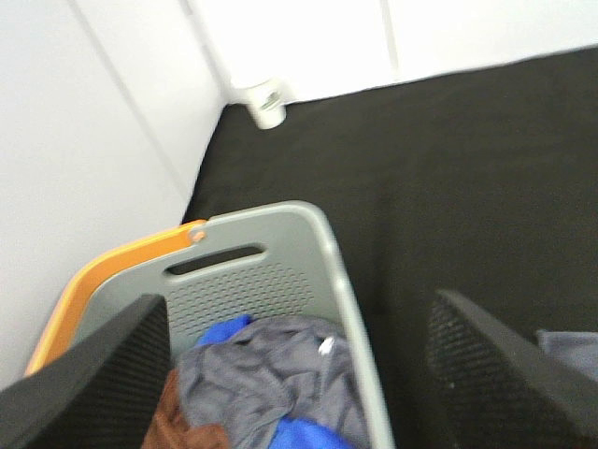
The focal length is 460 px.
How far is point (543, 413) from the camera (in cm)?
7.1
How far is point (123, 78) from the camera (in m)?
0.681
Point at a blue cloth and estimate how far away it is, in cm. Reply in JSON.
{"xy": [219, 332], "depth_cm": 54.0}
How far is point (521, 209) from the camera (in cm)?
62.4
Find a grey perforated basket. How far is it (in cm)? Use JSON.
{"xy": [291, 273], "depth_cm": 51.1}
